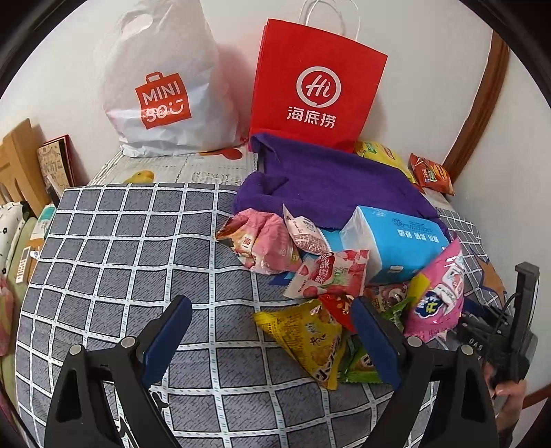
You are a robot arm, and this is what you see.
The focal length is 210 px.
Q1. What depth would a depth sensor at the camera report for the white plastic bag at (162, 89), in mm?
A1. Approx. 242 mm

Q2. What distance separates the grey checked cloth at (120, 262) from the camera, in mm?
A2. Approx. 184 mm

Q3. The red paper bag at (316, 82) — depth, in mm?
A3. Approx. 299 mm

Q4. Compute the depth of the yellow packet at (306, 337) in camera coordinates. In mm, please.
A4. Approx. 134 mm

Q5. What's the as-the-crow-flies distance from the tall pink bag at (437, 299) to the grey checked cloth at (120, 262), in mm?
A5. Approx. 302 mm

Q6. Using depth, how far is the white plastic bag at (162, 89) from the red paper bag at (316, 82), in mm?
A6. Approx. 266 mm

Q7. Need depth of the purple cloth at (330, 179) from the camera. In mm, please.
A7. Approx. 363 mm

Q8. How much more remote from the camera is point (359, 129) than the tall pink bag at (437, 299), in mm?
A8. Approx. 237 mm

